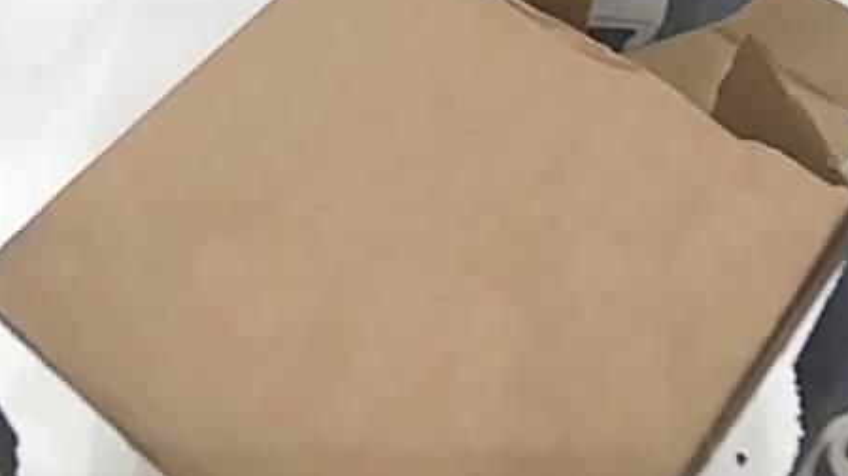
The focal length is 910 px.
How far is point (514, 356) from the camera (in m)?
0.104
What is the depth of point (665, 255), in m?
0.110
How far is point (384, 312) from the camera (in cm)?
10.7
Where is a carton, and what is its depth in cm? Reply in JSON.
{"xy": [412, 331], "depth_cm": 10.6}
